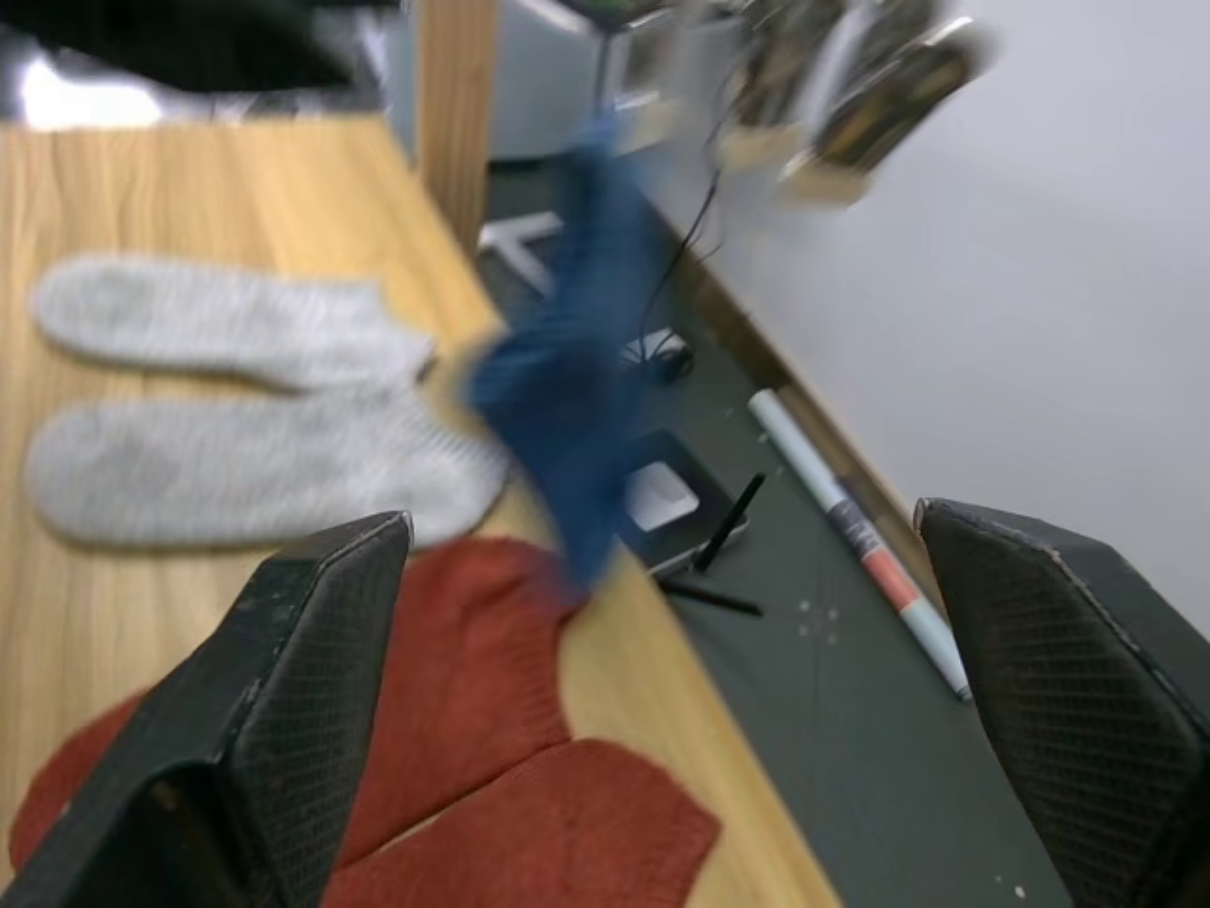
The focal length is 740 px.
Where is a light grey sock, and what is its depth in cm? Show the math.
Location: (140, 311)
Edge pixels: (32, 300), (434, 347)
Span in the image = √((434 - 32)² + (347 - 300)²) = 405 px
Actual span ≈ 18.6 cm
Depth = focal length × actual span / span in the image = 740 × 18.6 / 405 = 34.0 cm
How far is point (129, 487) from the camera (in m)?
0.278
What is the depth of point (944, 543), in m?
0.099
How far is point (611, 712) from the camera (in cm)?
26.4
